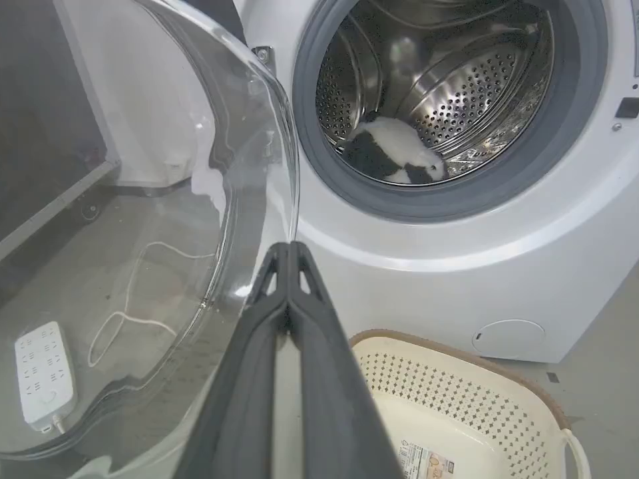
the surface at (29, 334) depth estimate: 0.670 m
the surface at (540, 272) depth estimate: 0.490 m
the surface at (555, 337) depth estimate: 0.574 m
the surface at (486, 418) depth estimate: 0.523 m
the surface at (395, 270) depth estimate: 0.523 m
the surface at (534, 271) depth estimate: 0.491 m
